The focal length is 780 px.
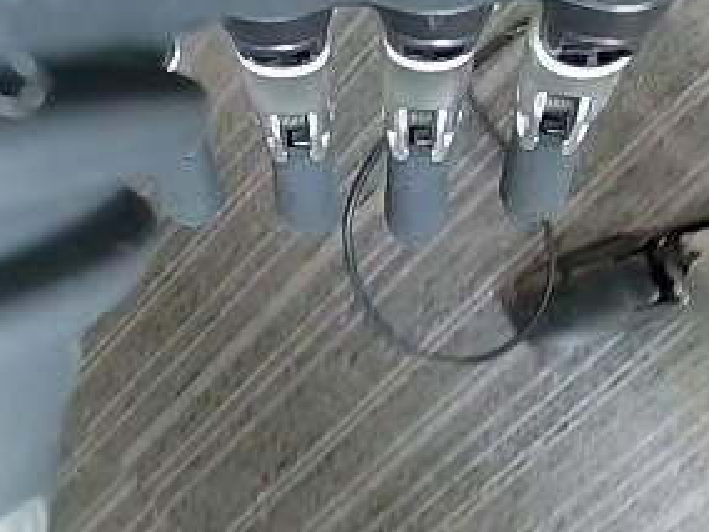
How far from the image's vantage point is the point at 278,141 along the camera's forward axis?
178mm

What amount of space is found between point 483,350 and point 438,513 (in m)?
0.131

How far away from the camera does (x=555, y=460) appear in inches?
22.60

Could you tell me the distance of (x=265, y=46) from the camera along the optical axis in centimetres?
14.4

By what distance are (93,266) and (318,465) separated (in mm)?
549

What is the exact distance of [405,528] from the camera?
0.591 metres

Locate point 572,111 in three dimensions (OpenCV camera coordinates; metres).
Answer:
(0.046, -0.032, 0.168)

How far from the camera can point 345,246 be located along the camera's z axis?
56.7cm

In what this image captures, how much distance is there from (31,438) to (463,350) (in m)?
0.520

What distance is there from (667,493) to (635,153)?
245mm

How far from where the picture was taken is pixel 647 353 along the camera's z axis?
55.8 centimetres

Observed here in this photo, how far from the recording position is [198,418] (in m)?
0.596

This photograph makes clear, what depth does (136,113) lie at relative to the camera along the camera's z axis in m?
0.063

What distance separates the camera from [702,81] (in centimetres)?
53.0

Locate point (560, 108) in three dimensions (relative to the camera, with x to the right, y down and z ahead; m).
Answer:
(0.042, -0.032, 0.166)

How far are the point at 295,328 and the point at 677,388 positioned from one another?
276 millimetres

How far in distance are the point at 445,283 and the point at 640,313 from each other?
0.132m

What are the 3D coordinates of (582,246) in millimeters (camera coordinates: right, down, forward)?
(159, -13, 554)
